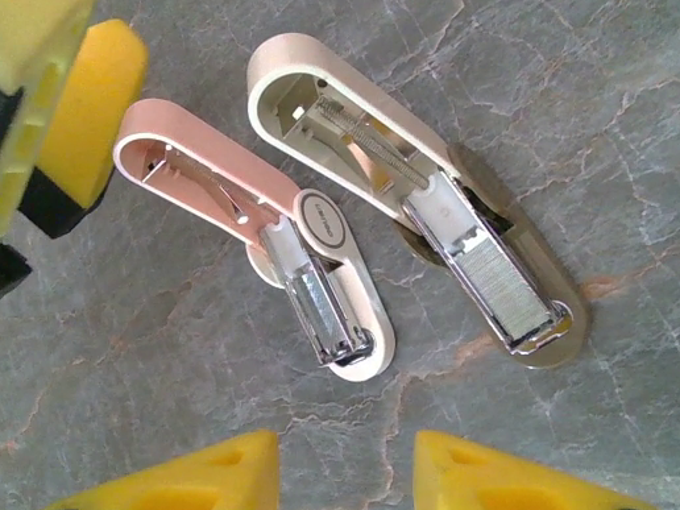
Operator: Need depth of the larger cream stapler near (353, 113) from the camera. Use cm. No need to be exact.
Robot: roughly 12 centimetres
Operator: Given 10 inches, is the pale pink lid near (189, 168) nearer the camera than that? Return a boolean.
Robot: true
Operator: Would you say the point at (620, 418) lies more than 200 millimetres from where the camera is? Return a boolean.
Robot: false
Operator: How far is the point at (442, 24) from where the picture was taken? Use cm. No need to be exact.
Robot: roughly 16 centimetres
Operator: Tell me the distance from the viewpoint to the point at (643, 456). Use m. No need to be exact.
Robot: roughly 0.13 metres
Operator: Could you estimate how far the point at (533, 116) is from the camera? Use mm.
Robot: roughly 147 millimetres
